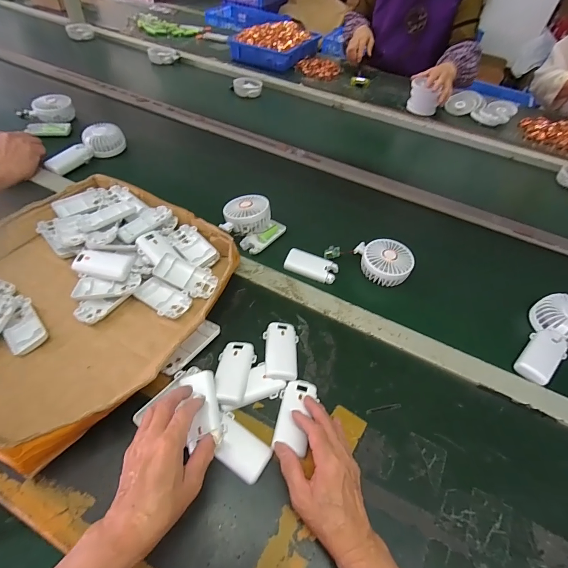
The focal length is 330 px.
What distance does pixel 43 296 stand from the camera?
51.2cm

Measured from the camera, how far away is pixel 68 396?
411 mm

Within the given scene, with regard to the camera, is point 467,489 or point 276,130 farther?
point 276,130

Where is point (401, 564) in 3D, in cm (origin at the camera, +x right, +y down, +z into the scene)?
(12.4, 29.6, 34.8)

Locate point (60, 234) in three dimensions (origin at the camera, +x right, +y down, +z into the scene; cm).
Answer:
(-36.7, -8.2, 54.2)

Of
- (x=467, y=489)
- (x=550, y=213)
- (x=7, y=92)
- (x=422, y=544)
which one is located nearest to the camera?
(x=422, y=544)

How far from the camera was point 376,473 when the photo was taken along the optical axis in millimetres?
403

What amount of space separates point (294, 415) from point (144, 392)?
0.19 metres

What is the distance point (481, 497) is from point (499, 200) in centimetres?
86.5

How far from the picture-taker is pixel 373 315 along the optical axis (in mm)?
540

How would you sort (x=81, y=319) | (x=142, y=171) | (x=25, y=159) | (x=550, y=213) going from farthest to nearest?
(x=550, y=213)
(x=142, y=171)
(x=25, y=159)
(x=81, y=319)

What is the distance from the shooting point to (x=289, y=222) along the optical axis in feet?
2.65

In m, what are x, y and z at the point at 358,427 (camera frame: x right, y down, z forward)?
(0.098, 0.188, 0.432)

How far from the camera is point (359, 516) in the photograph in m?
0.34

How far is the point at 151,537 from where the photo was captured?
0.28m

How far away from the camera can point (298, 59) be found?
1.15m

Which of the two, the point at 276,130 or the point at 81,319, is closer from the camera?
the point at 81,319

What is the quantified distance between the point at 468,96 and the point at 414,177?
29.3 cm

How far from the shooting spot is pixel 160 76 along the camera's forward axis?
1170 millimetres

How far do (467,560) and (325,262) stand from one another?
43.1 cm

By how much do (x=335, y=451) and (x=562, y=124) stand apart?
1270 mm

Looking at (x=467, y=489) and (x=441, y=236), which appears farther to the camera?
(x=441, y=236)

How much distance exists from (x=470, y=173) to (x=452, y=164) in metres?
0.06
